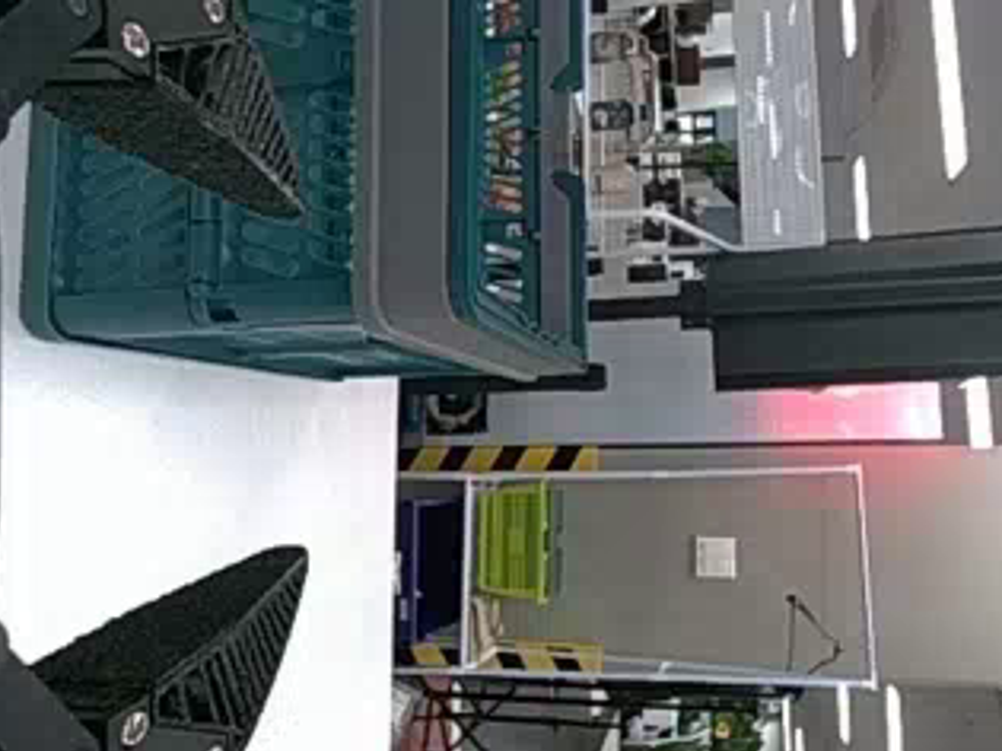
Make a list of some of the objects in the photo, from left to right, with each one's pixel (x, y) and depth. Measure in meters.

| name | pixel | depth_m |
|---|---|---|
| teal plastic crate | [122, 252] | 0.357 |
| green plastic crate | [520, 558] | 1.948 |
| green plant | [720, 160] | 7.928 |

